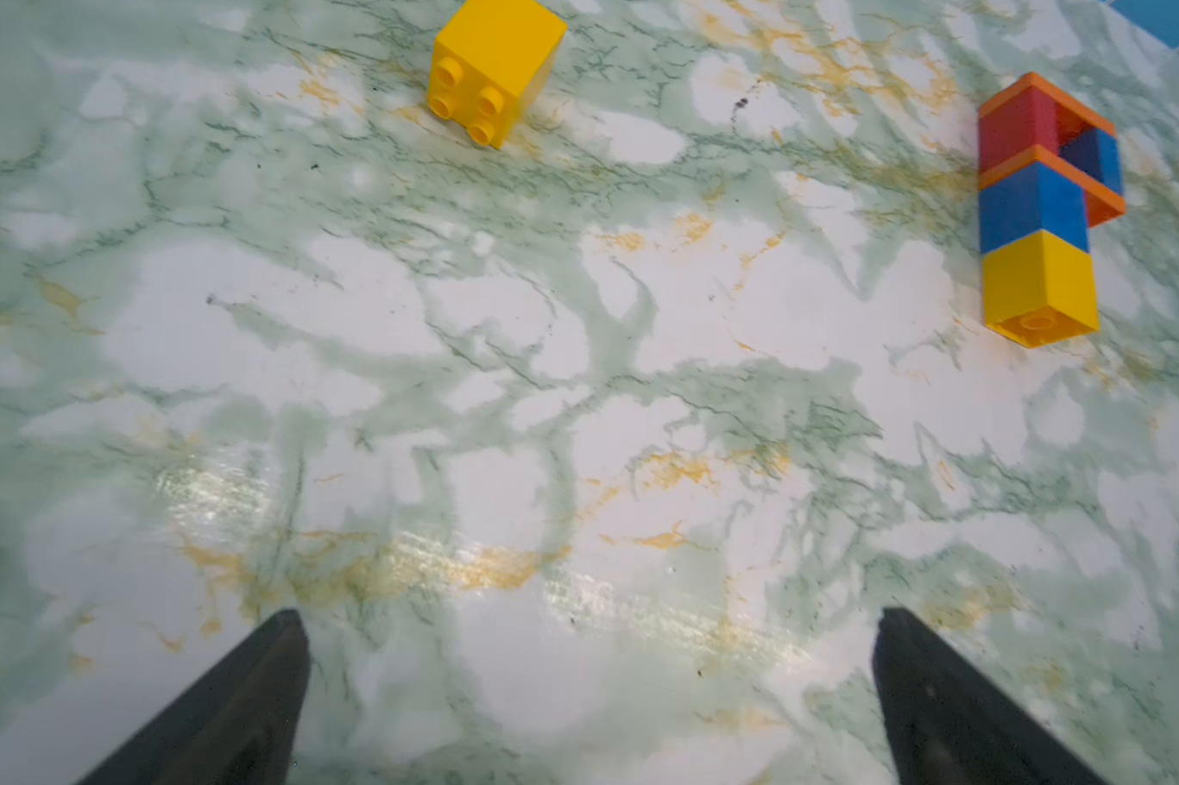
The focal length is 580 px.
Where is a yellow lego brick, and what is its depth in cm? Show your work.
Position in the image: (496, 43)
Opposite edges: (449, 118), (532, 0)
Span in pixels = √((532 - 449)² + (118 - 0)²) = 144 px
Physical span ≈ 5.0 cm
Depth = focal length × physical span / span in pixels = 580 × 5.0 / 144 = 20.1 cm
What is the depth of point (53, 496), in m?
0.147
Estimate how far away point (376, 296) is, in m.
0.190
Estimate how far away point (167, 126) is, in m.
0.183
